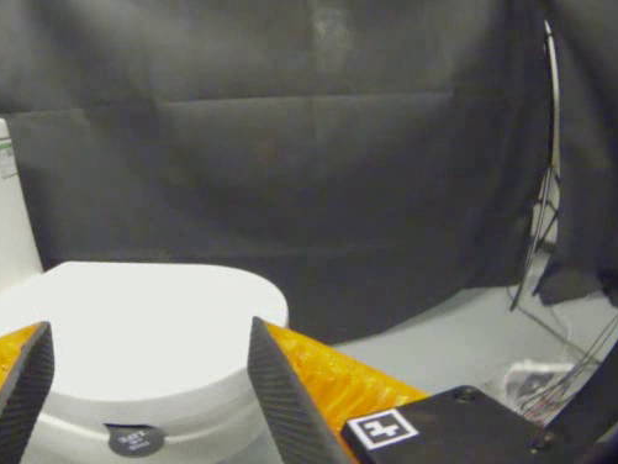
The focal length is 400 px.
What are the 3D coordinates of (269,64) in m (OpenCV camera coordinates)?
(-0.059, -0.363, 0.716)

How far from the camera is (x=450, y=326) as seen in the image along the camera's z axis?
983mm

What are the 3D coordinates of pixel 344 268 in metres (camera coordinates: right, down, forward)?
(0.084, 0.094, 0.915)

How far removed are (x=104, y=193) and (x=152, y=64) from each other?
319 mm

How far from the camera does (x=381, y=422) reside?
0.286 feet

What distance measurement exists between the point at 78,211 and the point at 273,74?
0.518m

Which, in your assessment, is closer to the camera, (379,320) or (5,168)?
(5,168)

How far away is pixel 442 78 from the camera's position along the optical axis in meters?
0.806

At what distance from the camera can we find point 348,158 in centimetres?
81.9

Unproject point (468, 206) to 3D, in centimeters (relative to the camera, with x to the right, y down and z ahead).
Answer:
(39.9, -5.3, 94.3)

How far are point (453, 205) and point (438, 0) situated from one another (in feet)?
1.728

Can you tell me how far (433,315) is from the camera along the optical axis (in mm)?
1053

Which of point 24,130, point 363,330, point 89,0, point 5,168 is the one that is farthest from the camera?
point 363,330

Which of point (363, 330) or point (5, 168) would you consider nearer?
point (5, 168)

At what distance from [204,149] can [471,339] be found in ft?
2.642

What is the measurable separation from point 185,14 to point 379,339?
0.925 m

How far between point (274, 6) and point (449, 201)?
618 millimetres

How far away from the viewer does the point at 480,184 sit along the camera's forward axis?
3.050 feet

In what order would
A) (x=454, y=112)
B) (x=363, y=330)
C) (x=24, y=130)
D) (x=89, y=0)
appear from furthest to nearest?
(x=363, y=330), (x=454, y=112), (x=24, y=130), (x=89, y=0)

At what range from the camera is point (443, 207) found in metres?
0.924

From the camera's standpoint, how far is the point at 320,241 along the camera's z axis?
0.874 metres

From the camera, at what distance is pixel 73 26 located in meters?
0.603

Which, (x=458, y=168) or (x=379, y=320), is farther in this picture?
(x=379, y=320)
